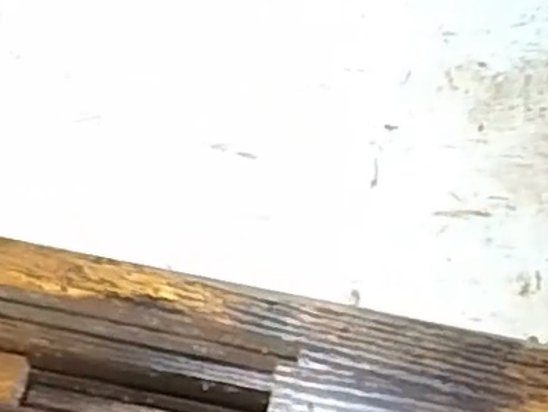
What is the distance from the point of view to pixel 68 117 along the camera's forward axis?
0.629 meters

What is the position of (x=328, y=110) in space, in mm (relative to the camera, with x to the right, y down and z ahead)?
(42, -75, 638)

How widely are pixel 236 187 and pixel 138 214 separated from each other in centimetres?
7.5

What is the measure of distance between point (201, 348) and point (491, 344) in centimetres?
11.0

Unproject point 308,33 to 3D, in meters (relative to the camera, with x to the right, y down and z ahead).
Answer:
(0.029, -0.145, 0.685)

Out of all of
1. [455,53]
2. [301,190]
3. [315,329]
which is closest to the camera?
[315,329]

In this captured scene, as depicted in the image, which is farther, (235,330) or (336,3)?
(336,3)

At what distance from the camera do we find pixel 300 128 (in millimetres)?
628

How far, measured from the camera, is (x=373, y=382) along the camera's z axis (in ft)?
0.962

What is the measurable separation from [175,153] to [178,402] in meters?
0.302

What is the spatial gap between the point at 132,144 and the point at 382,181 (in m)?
0.190

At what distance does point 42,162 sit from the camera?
1.992 ft

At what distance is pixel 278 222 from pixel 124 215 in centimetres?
11.1

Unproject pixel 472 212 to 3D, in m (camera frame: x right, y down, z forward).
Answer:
(0.144, 0.005, 0.592)

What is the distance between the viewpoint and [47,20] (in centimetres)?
68.7

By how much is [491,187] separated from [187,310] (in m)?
0.362

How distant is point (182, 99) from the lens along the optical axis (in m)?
0.639

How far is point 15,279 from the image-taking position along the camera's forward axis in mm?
309

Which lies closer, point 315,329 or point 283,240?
point 315,329

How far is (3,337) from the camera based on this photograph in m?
0.327

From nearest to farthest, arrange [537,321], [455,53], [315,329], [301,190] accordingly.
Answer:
[315,329]
[537,321]
[301,190]
[455,53]

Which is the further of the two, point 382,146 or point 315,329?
point 382,146

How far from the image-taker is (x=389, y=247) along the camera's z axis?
22.80 inches
